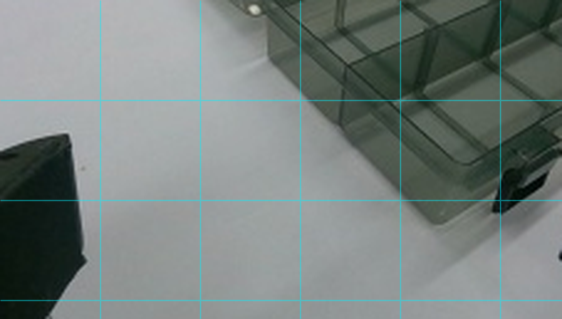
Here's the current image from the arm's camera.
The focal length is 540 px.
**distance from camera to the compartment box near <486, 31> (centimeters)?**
26.5 cm.

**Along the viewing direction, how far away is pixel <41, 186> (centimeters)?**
8.1 cm.

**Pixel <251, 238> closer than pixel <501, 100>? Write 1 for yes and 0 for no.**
1

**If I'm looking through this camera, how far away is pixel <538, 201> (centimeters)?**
23.0 cm.

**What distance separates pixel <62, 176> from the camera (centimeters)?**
8.7 cm.

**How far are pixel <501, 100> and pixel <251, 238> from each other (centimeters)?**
14.5 cm.

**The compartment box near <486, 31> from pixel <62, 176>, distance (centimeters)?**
23.6 cm.

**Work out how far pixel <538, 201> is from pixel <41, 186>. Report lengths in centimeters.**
20.9 cm.

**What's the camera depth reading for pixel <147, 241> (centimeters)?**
21.3 cm.

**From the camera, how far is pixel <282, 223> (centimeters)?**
22.0 cm.

